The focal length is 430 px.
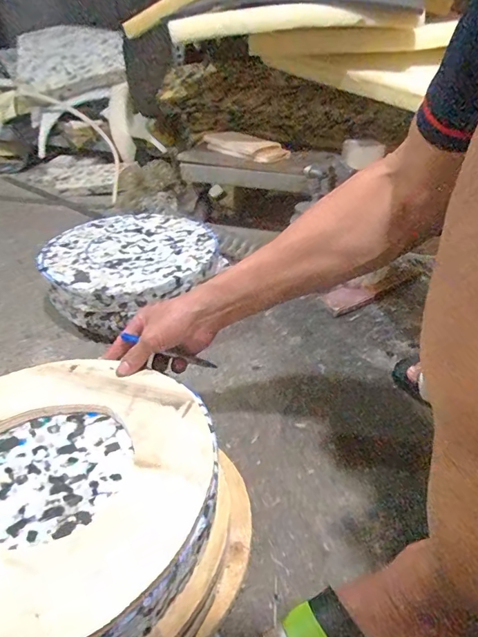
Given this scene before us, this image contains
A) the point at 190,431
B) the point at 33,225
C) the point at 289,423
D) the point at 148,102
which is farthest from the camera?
the point at 148,102

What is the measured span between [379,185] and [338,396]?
360mm

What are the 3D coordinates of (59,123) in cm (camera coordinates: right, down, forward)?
(-61.3, -66.5, 145.5)

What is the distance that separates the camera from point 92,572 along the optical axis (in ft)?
0.989

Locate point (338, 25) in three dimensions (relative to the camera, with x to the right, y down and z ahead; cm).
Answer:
(19.6, -57.5, 83.7)

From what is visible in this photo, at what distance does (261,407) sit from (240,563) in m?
0.231

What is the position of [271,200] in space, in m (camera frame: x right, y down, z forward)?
(0.086, -0.318, 1.147)

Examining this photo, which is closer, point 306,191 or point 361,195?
point 361,195

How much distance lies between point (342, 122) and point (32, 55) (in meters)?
1.156

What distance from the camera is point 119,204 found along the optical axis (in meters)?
1.284

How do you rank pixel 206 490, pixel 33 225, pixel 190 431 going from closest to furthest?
1. pixel 206 490
2. pixel 190 431
3. pixel 33 225

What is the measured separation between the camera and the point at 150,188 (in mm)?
1269

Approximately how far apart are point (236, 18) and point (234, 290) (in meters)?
0.675

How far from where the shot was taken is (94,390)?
466mm

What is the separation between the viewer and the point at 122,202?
1.307 metres

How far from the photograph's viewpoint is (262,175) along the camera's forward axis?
1.012 metres

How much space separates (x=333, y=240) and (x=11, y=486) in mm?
364

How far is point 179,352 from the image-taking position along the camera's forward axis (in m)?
0.513

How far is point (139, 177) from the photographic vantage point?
1240 mm

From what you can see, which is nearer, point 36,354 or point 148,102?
point 36,354

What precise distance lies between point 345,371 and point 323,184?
0.434m

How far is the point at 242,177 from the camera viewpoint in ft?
3.325

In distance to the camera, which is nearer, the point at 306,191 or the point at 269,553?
the point at 269,553
